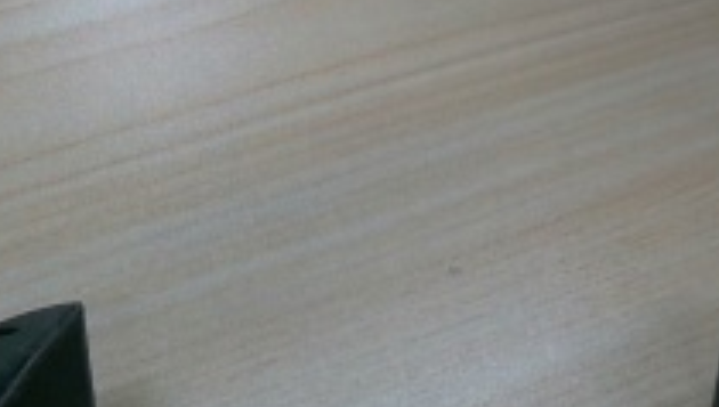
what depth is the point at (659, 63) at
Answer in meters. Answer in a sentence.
The distance between the lens and the point at (659, 63) is 0.144 meters.

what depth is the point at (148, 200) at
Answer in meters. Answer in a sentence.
The distance between the lens and the point at (148, 200) is 0.123 meters.

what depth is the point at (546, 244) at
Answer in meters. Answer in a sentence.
The distance between the lens and the point at (546, 244) is 0.120 meters.

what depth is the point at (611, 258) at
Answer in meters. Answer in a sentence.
The distance between the lens and the point at (611, 258) is 0.119 meters.

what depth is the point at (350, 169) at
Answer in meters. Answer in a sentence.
The distance between the lens and the point at (350, 169) is 0.128 meters.

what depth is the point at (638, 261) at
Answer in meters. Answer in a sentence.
The distance between the lens and the point at (638, 261) is 0.119 meters.

